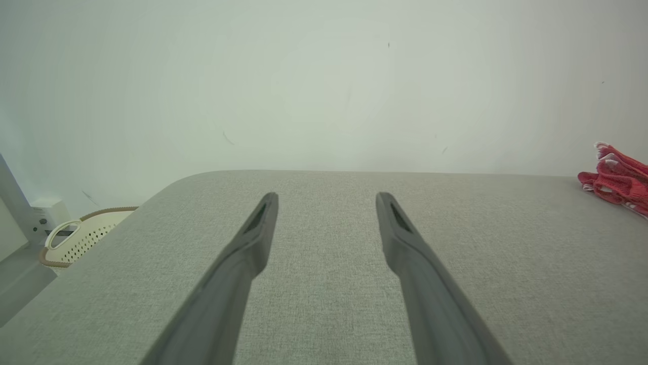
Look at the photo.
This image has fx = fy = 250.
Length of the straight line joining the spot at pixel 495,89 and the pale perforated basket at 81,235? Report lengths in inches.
44.5 in.

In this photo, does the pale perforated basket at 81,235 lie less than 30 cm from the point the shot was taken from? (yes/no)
No.

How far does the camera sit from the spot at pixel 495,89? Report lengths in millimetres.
554 mm.

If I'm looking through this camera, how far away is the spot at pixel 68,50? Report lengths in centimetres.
54.8 cm.

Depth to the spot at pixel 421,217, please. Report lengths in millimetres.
311 mm.

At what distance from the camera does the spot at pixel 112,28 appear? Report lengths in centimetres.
52.9 cm.

